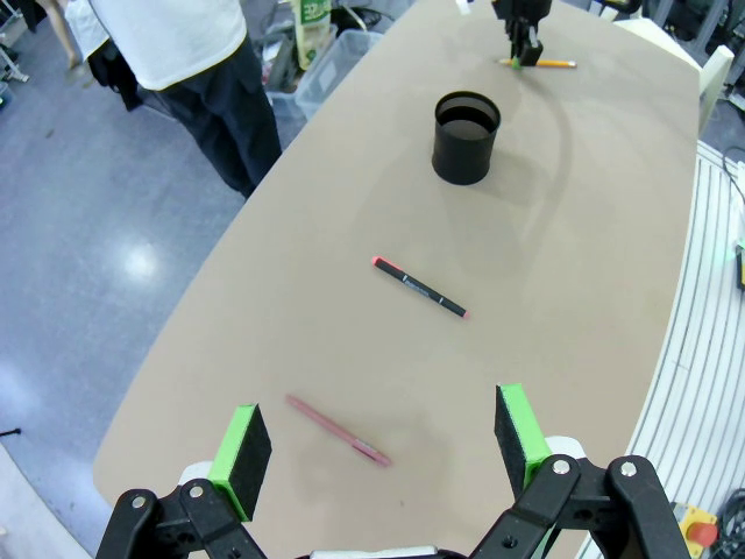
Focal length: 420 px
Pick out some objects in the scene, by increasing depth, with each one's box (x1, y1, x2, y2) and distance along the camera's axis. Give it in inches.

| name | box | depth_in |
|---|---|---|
| pink pen | [286, 395, 392, 467] | 17.8 |
| black cylindrical cup | [432, 91, 501, 185] | 20.7 |
| black marker pen | [372, 256, 469, 318] | 20.7 |
| green white bag | [292, 0, 331, 70] | 62.4 |
| clear plastic bin | [296, 30, 383, 120] | 70.5 |

